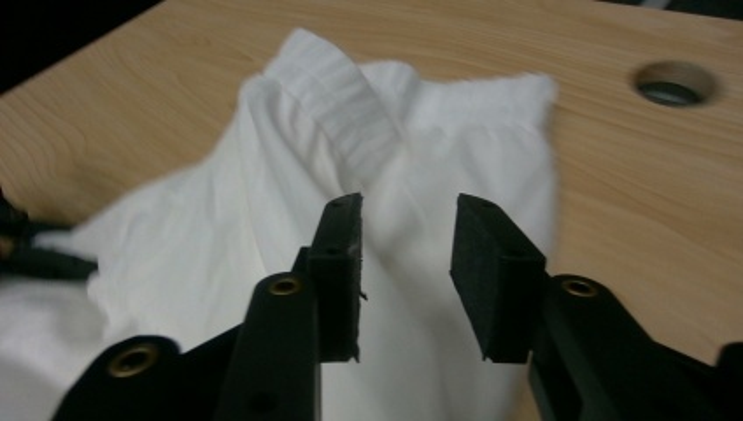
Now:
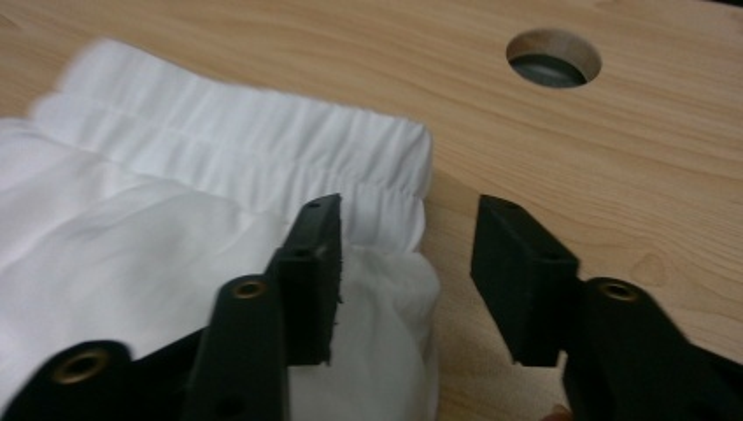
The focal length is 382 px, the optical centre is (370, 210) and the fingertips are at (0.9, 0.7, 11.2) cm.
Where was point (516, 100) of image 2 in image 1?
[639, 116]
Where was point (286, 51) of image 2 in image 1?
[444, 76]
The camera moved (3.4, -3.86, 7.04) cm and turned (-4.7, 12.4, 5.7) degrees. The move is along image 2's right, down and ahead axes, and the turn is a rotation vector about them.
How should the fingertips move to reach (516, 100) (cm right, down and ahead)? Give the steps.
In image 1: (639, 116)
Lens distortion: small
With the camera's turn undone = (639, 116) rotated by (4.7, -12.4, -5.7) degrees = (524, 74)
Shift in y = 74 - 100 = -26 px
Pixels from centre = 74 - 210 = -136 px
Depth = (focal length * move down - pixels from centre * move ahead) / shift = (382 * (-3.86) - (-136) * 7.04) / (-26) = (-1474.52 - (-957.44)) / (-26) = -517.08 / (-26) = 19.9 cm
Right of the camera = (x - centre x) * depth / focal length = (516 - 370) * 19.9 / 382 = 7.6 cm
Down from the camera = (y - centre y) * depth / focal length = (100 - 210) * 19.9 / 382 = -5.7 cm
Offset = (right, down, depth) - fingertips = (7.6, -5.7, 19.9) - (0.9, 0.7, 11.2) = (6.7, -6.4, 8.7) cm
Between the fingers? no
